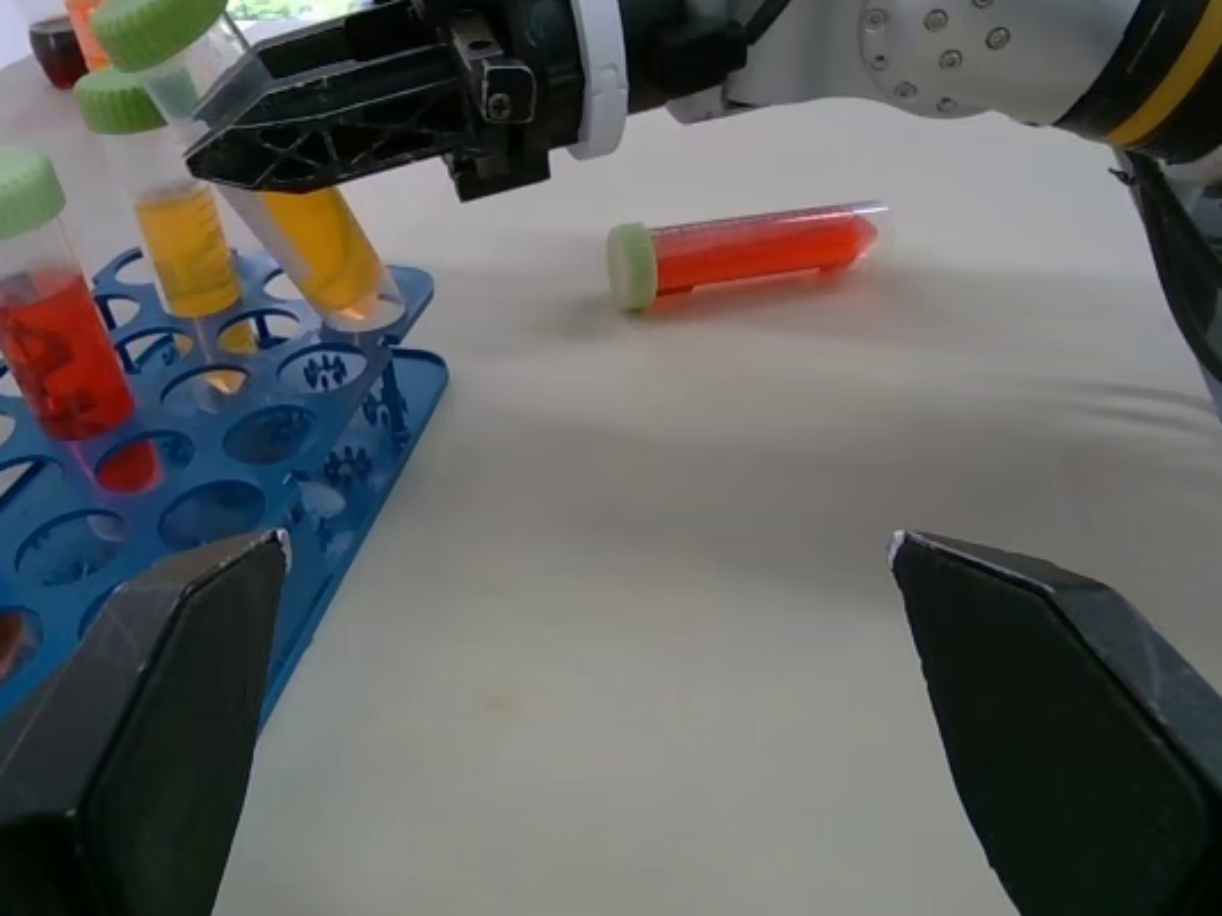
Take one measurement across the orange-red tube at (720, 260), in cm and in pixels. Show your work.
True span: about 10.9 cm
Opposite edges: (611, 270), (870, 247)
Span in pixels = sqrt((870 - 611)^2 + (270 - 247)^2) = 260 px
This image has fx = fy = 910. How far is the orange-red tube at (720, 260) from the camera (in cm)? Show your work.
Depth = focal length * true span / span in pixels = 910 * 10.9 / 260 = 38.1 cm
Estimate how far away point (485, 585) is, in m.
0.27
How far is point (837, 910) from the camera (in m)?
0.19
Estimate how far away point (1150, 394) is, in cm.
30.4
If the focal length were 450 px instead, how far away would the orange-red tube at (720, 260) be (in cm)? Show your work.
Depth = focal length * true span / span in pixels = 450 * 10.9 / 260 = 18.9 cm
